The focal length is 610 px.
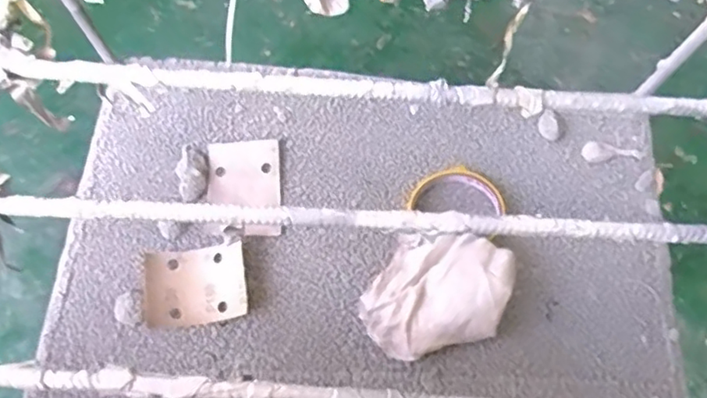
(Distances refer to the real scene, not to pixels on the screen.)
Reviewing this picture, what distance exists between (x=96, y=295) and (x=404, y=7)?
0.991 meters

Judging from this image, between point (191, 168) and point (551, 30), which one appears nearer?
point (191, 168)

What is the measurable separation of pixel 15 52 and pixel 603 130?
21.18 inches

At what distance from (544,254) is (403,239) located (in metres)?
0.137

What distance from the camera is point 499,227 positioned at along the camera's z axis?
422mm

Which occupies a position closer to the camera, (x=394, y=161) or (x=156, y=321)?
(x=156, y=321)

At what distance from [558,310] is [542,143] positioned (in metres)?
0.171

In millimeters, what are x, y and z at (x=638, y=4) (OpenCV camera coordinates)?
(627, -428, 1337)

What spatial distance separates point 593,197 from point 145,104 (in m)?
0.425

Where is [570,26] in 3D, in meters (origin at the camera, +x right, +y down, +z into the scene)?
(0.484, -0.385, 1.354)

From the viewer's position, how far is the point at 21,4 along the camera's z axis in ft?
1.564

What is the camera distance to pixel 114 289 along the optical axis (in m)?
0.557

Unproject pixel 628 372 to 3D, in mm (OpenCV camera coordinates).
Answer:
(242, 153, 534)

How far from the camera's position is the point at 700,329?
3.622ft

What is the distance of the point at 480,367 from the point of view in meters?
0.531

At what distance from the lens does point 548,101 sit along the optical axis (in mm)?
456

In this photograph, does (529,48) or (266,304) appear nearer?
(266,304)

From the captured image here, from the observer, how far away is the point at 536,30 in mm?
1348

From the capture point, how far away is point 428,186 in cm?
59.9

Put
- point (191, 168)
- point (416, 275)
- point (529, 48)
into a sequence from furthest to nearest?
point (529, 48), point (191, 168), point (416, 275)

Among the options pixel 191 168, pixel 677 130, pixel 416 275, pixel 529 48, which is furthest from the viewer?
pixel 529 48

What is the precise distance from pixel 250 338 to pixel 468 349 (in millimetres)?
194

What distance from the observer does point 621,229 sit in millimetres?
423
